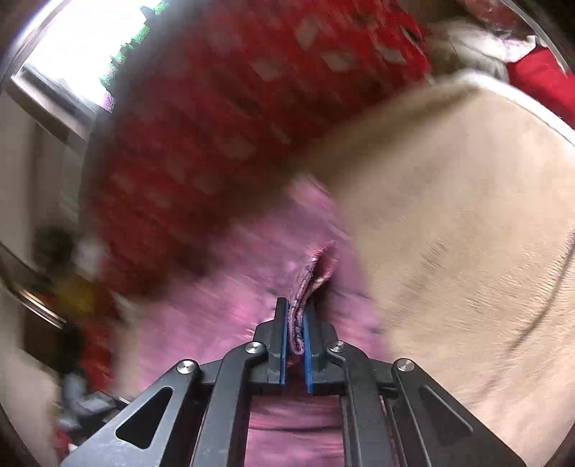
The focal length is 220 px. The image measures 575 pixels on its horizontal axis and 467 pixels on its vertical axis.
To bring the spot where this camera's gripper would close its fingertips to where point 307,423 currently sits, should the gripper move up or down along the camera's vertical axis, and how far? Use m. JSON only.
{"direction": "down", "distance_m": 0.081}

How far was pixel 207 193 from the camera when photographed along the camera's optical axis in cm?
34.8

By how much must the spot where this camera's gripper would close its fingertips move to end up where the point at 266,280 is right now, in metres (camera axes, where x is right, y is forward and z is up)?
(-0.021, 0.054, 0.006)

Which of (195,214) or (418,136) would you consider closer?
(418,136)

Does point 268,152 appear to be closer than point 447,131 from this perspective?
No

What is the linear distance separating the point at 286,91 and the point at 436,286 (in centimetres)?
29.7

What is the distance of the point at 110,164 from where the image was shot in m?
0.272

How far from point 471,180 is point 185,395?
0.632ft

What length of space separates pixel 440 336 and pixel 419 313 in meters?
0.020

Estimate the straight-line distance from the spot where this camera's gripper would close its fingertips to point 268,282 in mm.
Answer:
55

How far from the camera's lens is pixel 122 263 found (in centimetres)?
44.6

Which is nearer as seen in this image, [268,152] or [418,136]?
[418,136]

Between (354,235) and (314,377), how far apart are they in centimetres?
11.1

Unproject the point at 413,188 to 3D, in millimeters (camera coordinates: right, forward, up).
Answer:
(88, 137, 40)

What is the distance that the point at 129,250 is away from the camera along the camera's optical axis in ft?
1.365

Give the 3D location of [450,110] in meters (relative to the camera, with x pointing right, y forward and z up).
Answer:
(0.154, 0.139, 0.128)

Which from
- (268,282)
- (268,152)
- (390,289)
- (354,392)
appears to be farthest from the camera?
(268,152)

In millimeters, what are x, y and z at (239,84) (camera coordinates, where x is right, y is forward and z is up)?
(-69, 237, 218)

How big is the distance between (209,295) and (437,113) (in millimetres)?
308

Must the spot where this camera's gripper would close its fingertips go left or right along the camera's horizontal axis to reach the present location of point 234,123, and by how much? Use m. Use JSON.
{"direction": "left", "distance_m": 0.081}

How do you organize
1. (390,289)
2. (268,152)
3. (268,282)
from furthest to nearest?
1. (268,152)
2. (268,282)
3. (390,289)

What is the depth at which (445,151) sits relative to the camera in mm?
130

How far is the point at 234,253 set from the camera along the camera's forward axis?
0.236 m

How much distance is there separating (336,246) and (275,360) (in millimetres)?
100

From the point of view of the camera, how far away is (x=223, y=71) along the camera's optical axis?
0.716 feet

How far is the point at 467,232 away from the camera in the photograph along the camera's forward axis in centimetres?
10.1

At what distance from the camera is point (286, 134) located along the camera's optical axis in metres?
0.300
